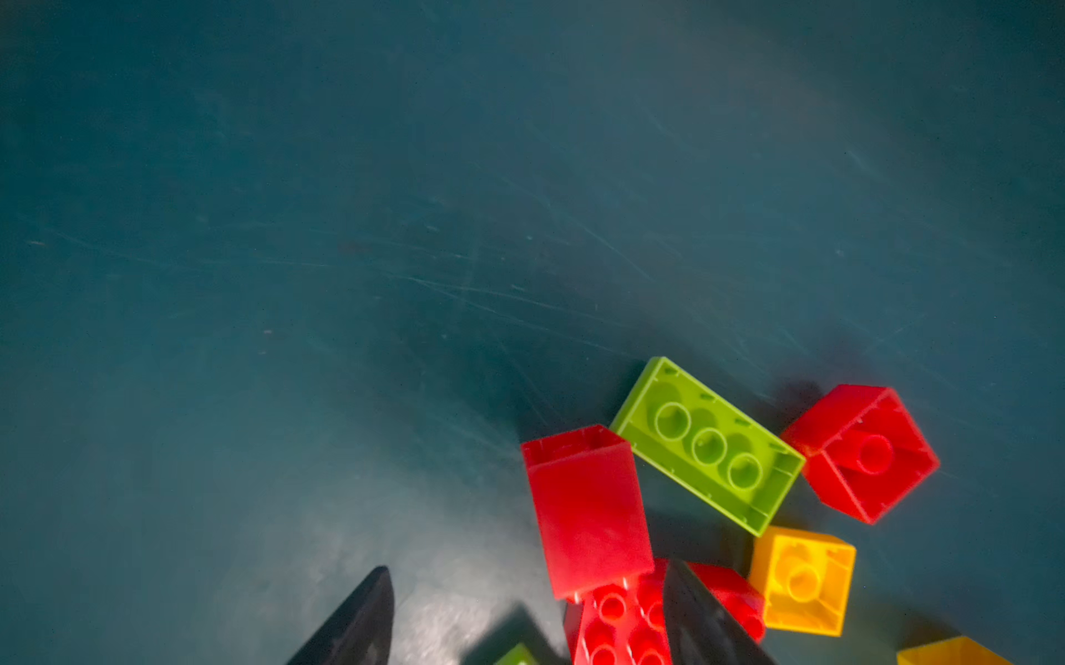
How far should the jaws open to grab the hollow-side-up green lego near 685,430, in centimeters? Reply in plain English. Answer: The physical width of the hollow-side-up green lego near 685,430 comes out to 3.2 cm.
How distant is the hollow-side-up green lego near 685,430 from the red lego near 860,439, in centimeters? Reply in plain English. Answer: A string stretched from the red lego near 860,439 to the hollow-side-up green lego near 685,430 would measure 5.8 cm.
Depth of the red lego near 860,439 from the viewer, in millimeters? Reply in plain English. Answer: In this image, the depth of the red lego near 860,439 is roughly 127 mm.
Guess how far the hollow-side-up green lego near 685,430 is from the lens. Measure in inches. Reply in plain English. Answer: The estimated depth of the hollow-side-up green lego near 685,430 from the camera is 5.2 in.
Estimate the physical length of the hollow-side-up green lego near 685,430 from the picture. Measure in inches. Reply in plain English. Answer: In the real world, the longest dimension of the hollow-side-up green lego near 685,430 is about 2.5 in.
